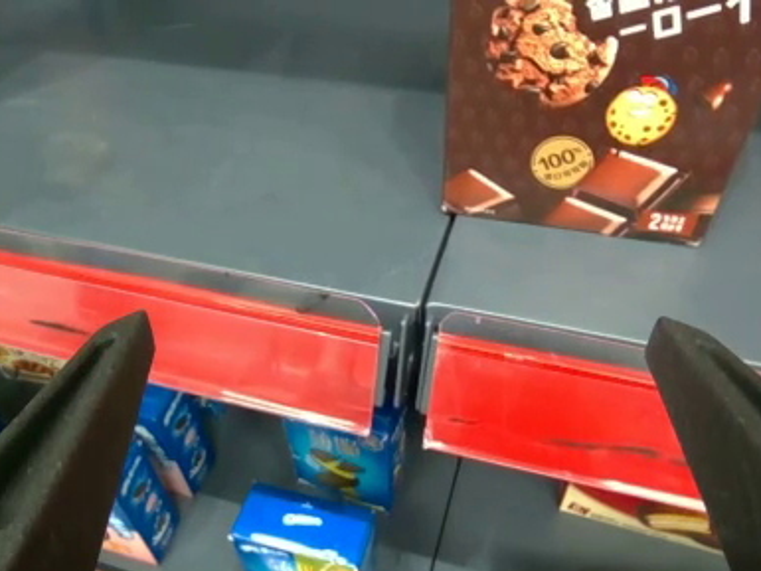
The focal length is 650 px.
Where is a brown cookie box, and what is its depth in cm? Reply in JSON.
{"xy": [621, 99], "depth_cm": 19.8}
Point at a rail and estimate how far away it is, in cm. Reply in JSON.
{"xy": [224, 315], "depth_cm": 23.5}
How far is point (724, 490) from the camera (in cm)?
9.9
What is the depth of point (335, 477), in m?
0.55
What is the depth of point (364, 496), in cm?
55.3
